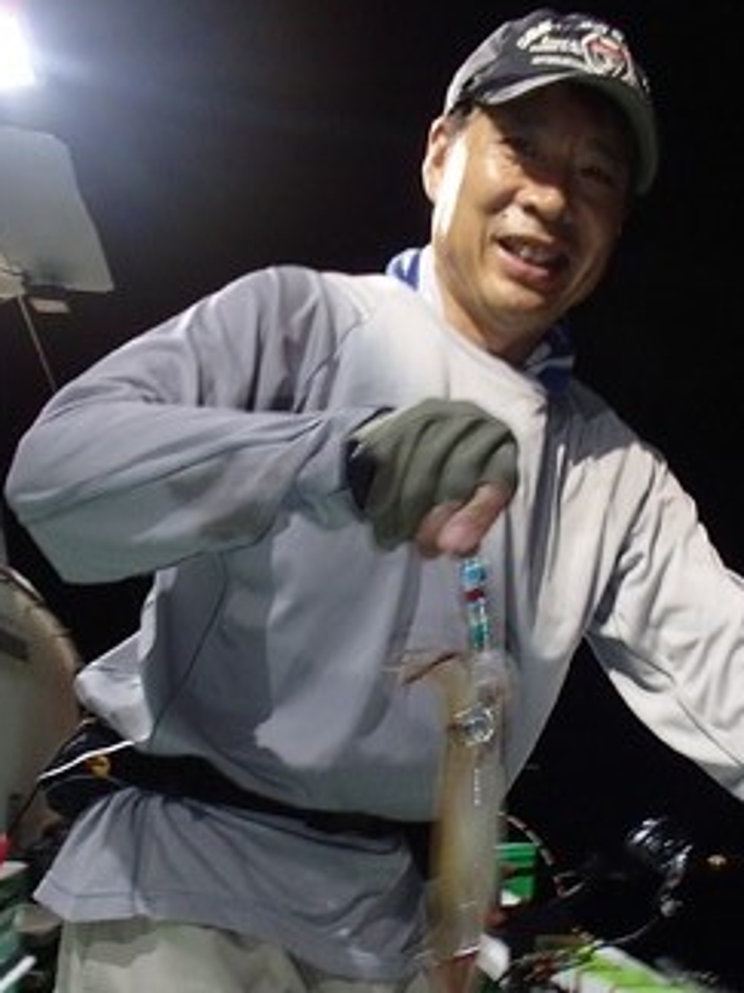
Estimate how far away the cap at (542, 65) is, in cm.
98.5
